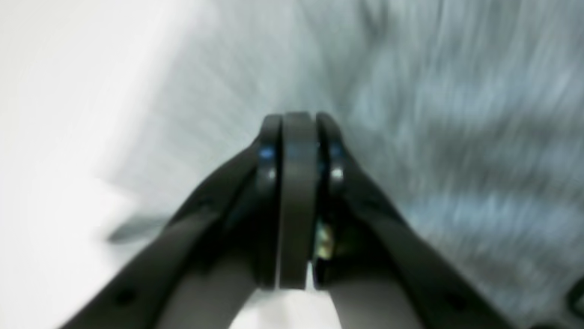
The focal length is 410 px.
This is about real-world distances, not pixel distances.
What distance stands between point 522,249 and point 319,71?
0.110 meters

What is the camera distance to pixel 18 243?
0.159 metres

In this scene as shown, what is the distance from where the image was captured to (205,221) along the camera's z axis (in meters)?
0.081

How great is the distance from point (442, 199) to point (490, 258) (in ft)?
0.103

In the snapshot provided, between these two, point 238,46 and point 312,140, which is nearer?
point 312,140

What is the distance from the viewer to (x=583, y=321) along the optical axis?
0.547 ft

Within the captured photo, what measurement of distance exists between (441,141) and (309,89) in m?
0.057

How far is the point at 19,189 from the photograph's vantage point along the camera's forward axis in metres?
0.159

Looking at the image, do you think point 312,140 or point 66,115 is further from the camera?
point 66,115

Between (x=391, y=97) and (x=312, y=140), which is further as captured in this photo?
(x=391, y=97)

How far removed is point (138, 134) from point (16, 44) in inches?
2.26

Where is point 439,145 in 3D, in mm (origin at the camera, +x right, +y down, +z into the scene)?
(59, -8, 162)

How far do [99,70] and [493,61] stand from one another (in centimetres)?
15.7

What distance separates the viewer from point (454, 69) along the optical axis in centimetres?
16.4

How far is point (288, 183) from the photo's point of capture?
9.4 cm

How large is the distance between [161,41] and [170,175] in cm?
5.3

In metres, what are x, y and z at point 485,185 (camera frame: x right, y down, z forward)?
(0.078, 0.008, 0.162)

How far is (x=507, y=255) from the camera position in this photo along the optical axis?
164mm

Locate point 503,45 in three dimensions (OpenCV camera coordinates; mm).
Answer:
(87, -49, 165)

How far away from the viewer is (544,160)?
0.535 ft

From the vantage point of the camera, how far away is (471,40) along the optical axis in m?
0.165
